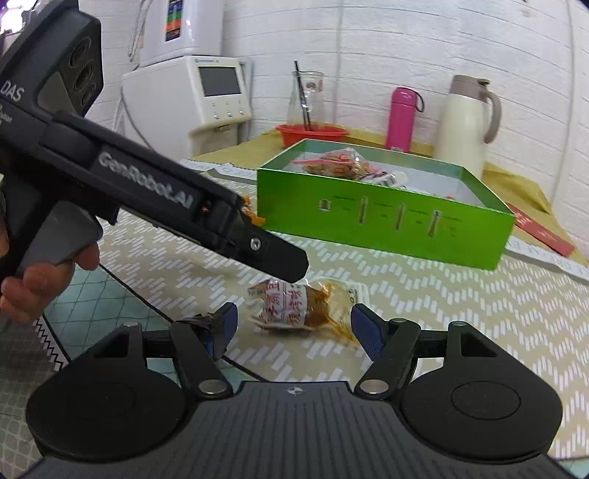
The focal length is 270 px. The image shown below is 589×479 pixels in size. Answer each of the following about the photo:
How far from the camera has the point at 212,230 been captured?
3.50 inches

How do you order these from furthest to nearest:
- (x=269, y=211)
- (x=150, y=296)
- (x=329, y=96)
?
1. (x=329, y=96)
2. (x=269, y=211)
3. (x=150, y=296)

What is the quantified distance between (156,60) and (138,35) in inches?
4.89

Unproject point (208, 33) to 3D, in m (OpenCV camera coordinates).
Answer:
(-0.263, -0.620, 0.624)

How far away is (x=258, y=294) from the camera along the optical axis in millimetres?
176

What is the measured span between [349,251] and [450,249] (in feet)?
0.355

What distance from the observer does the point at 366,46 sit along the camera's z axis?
1.929ft

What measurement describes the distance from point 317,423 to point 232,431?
0.017m

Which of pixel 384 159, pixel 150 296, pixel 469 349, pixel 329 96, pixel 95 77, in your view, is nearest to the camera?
pixel 469 349

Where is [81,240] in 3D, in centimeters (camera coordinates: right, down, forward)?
(-10.2, 0.0, 10.2)

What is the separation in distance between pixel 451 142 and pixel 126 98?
1.030 metres

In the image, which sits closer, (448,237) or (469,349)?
(469,349)

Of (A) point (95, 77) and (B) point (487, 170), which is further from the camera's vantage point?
(B) point (487, 170)

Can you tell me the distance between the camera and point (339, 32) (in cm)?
59.9

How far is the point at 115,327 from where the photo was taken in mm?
167

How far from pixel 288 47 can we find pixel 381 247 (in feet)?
2.379

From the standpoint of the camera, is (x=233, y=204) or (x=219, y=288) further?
(x=219, y=288)

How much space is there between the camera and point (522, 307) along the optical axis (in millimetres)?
197

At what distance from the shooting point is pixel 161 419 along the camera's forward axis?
0.136 ft

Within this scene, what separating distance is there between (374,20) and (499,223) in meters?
0.650

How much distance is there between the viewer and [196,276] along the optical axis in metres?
0.227

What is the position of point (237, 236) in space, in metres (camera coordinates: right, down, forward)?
(-0.021, -0.001, 0.097)

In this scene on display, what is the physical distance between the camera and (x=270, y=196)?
0.281 meters
